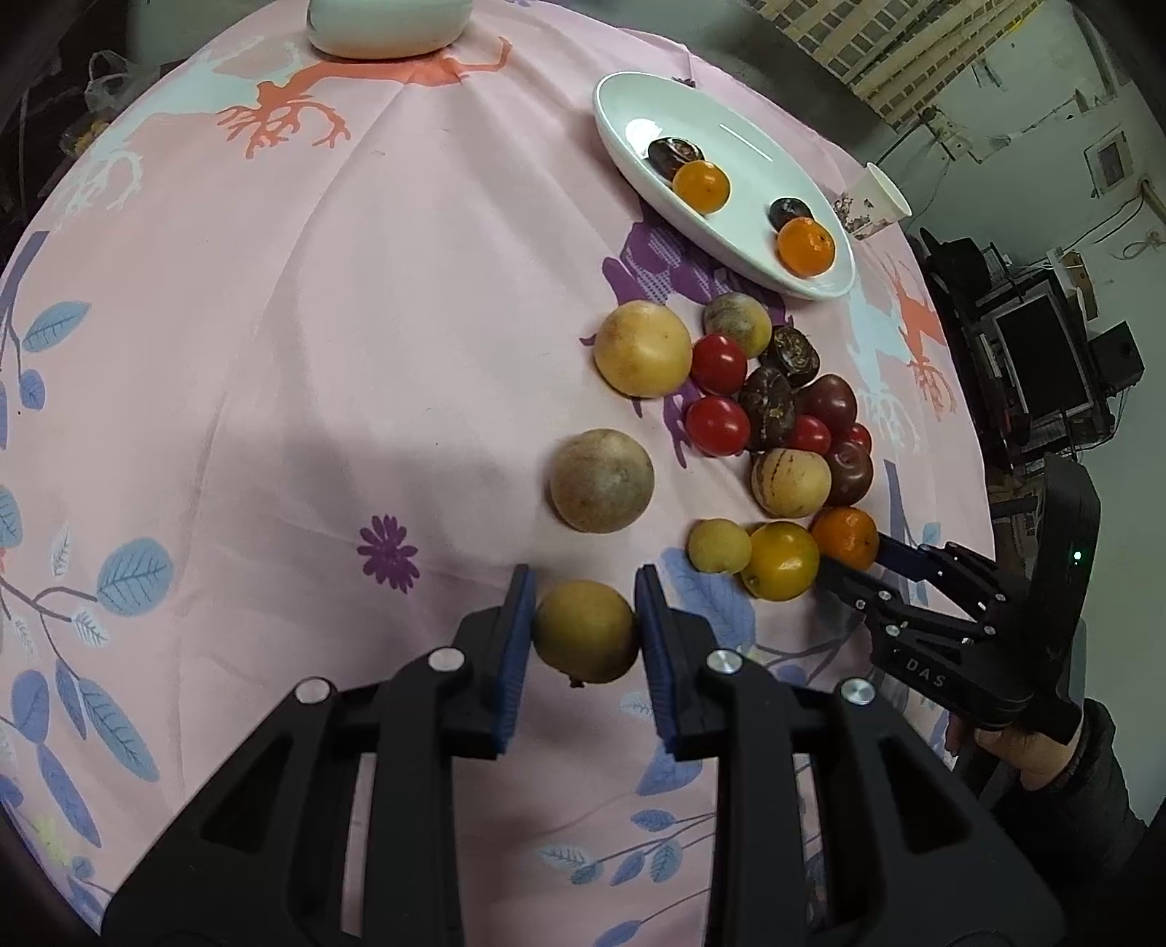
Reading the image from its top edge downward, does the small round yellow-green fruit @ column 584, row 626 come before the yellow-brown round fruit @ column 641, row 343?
no
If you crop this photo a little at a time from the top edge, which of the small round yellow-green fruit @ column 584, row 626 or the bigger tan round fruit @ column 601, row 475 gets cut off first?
the bigger tan round fruit
